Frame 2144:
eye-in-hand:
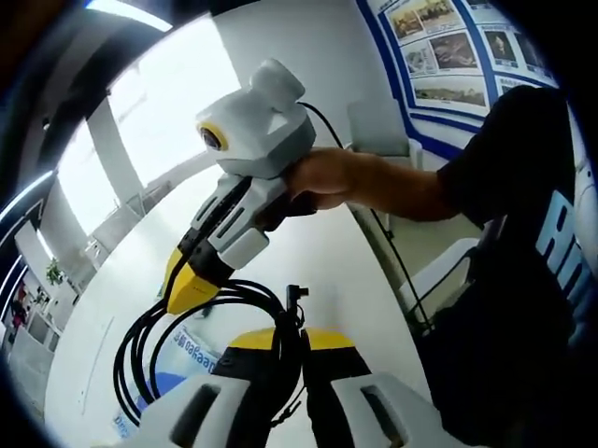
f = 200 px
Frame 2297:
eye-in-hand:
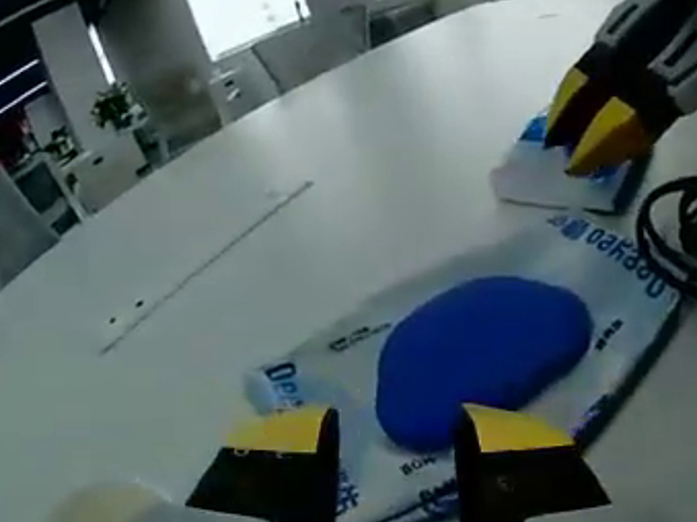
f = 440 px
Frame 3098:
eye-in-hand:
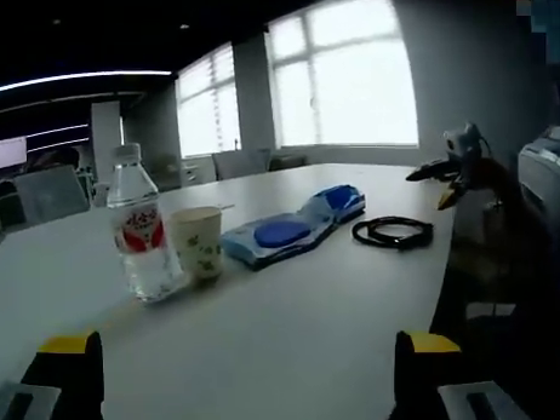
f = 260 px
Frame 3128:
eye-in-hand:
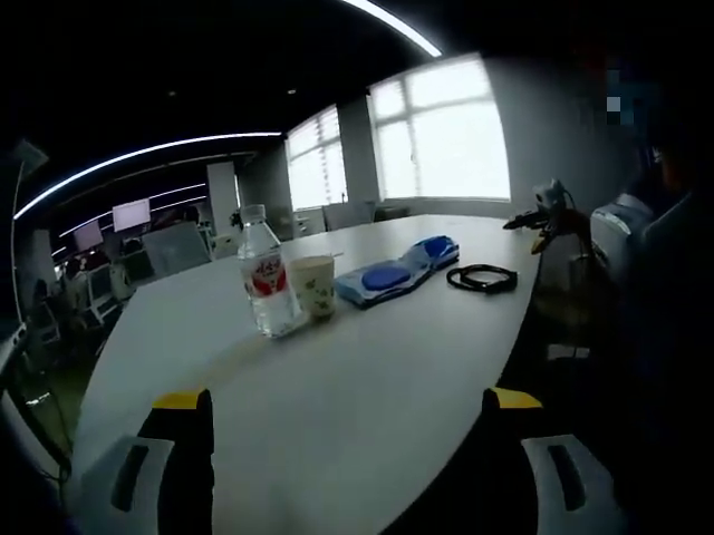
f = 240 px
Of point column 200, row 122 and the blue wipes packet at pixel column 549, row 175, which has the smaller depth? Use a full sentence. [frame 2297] Between point column 200, row 122 and the blue wipes packet at pixel column 549, row 175, the one closer to the camera is the blue wipes packet at pixel column 549, row 175.
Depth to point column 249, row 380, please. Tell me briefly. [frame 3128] The depth at point column 249, row 380 is 23.0 cm.
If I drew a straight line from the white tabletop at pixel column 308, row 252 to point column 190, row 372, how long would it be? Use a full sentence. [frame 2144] From the white tabletop at pixel column 308, row 252 to point column 190, row 372 it is 22.8 cm.
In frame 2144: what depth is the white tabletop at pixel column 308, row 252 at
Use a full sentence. The white tabletop at pixel column 308, row 252 lies at roughly 28.8 cm from the camera.
